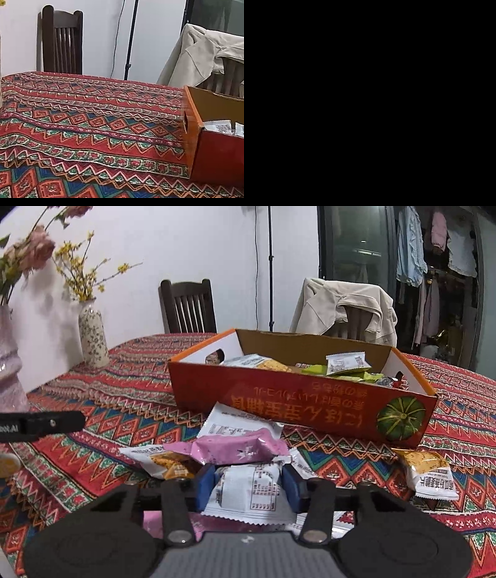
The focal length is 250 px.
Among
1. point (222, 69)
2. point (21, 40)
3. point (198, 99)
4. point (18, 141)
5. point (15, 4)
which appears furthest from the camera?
point (222, 69)

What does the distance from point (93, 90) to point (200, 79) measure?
74.4cm

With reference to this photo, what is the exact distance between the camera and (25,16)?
0.74 m

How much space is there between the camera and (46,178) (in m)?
0.25

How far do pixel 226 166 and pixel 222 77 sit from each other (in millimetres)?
1069

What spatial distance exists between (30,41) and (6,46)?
142 millimetres

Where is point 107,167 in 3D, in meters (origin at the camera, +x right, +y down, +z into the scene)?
(-0.018, 0.083, 0.296)

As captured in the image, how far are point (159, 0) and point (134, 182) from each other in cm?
178.7

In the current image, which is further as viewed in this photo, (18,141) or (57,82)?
(57,82)

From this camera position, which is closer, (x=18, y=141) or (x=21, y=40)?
(x=18, y=141)

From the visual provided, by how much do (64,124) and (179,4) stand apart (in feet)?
5.66

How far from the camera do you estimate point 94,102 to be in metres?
0.53

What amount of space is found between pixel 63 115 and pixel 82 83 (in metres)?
0.25

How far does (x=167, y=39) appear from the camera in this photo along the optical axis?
1.90 meters

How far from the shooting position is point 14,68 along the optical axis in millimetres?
735

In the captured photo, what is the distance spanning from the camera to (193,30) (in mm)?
1199

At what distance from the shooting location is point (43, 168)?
0.26m

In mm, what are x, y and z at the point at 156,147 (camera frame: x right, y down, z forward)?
(51, 71, 360)

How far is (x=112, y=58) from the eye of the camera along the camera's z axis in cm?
183.8

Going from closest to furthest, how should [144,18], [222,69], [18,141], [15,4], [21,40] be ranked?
[18,141] < [15,4] < [21,40] < [222,69] < [144,18]

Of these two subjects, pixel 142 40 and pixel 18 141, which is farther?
pixel 142 40

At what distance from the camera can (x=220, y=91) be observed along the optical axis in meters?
1.26

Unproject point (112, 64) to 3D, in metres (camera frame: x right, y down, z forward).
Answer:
(-0.070, -0.260, 1.880)
